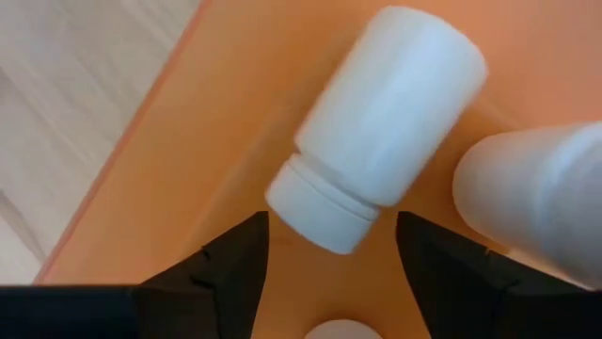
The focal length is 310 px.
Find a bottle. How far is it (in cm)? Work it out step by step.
Position in the image: (408, 79)
Opposite edges: (297, 231), (447, 24)
Span in the image = sqrt((447 - 297)^2 + (231 - 24)^2) = 256 px
Actual span ≈ 7.5 cm
Distance from the camera = focal length * actual span / span in the image = 310 * 7.5 / 256 = 9.1 cm
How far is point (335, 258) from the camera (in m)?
0.131
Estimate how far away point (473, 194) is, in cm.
10.3
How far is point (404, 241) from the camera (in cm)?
9.8
